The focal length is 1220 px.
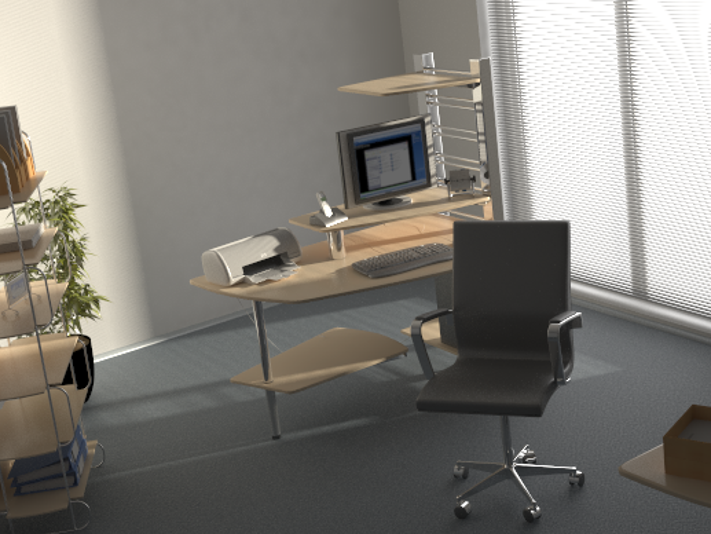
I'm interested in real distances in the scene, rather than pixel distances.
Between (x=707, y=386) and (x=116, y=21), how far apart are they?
367 cm

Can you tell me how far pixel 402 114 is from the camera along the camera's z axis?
25.8 feet

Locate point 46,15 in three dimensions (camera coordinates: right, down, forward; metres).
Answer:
(-1.62, -1.32, 6.51)

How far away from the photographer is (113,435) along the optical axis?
19.7 ft

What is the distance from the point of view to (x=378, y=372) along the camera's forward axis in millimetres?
6331

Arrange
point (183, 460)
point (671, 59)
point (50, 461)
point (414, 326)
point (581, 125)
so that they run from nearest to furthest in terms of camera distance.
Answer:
point (414, 326)
point (50, 461)
point (183, 460)
point (671, 59)
point (581, 125)

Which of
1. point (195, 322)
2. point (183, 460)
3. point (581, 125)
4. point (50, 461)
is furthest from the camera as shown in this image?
point (195, 322)

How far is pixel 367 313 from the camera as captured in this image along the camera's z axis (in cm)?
723

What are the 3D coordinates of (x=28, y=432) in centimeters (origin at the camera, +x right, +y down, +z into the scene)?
(-133, 67, 517)

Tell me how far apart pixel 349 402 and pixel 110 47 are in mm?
2379

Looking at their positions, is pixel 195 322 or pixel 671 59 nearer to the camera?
pixel 671 59

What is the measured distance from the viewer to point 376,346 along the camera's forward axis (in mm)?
5901

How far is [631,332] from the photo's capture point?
641cm

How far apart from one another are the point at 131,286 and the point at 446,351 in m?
1.87

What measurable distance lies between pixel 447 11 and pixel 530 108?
777 mm

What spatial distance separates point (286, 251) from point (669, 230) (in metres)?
2.03

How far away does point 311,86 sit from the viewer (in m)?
7.45

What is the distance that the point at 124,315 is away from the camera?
23.2ft

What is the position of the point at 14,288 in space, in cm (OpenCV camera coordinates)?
(-137, 8, 509)

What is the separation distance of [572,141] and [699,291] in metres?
1.13

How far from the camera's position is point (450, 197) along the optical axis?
5956 mm

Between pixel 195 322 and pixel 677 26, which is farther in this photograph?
pixel 195 322
